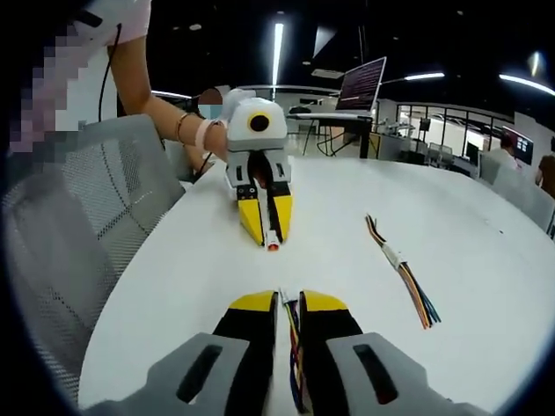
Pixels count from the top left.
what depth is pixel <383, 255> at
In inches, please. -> Depth: 6.3 inches.
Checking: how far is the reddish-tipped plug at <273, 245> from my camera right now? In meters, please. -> 0.177 meters from the camera.
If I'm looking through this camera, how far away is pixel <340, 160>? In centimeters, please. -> It's 55.7 centimeters away.
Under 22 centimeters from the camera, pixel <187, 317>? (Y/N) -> Y
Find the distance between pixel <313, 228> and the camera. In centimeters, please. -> The camera is 20.8 centimeters from pixel <313, 228>.
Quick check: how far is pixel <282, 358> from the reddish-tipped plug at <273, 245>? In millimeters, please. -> The distance is about 108 millimeters.
